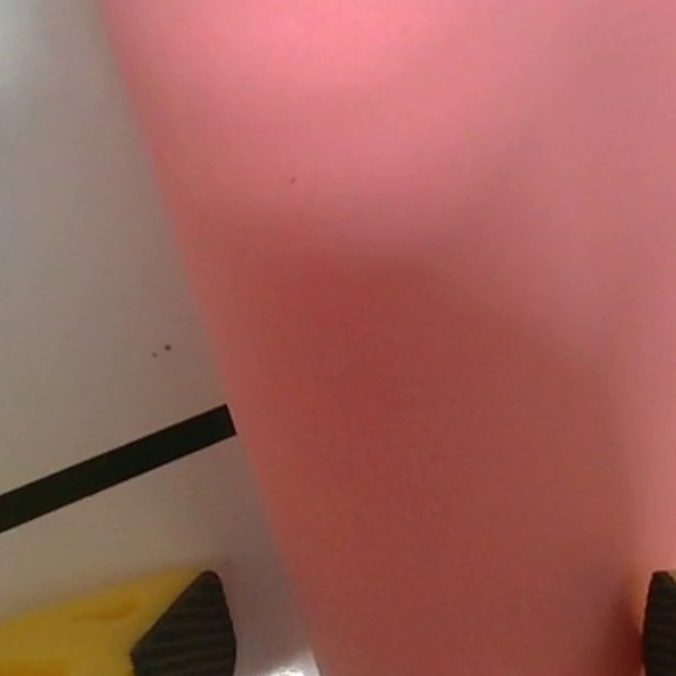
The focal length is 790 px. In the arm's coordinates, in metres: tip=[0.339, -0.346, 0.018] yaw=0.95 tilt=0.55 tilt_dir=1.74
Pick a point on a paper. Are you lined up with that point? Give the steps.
Paper: pixel (465, 334)
Where the gripper would land: (411, 583)
Error right in the picture: about 0.007 m
Error up in the picture: about 0.031 m
Picture right, in the arm's axes = (cos(yaw), sin(yaw)) = (cos(0.95), sin(0.95)) = (0.582, 0.813)
Picture up, in the arm's axes = (-sin(yaw), cos(yaw)) = (-0.813, 0.582)
Move = error right * picture right + error up * picture up = 0.007 * (0.582, 0.813) + 0.031 * (-0.813, 0.582) = (-0.021, 0.024) m
New position = tip + move = (0.339, -0.346) + (-0.021, 0.024) = (0.318, -0.322) m
Distance to move = sqrt((-0.021)^2 + 0.024^2) = 0.032 m
Lined up (within 0.02 m)? 0.032 >= 0.02, so no
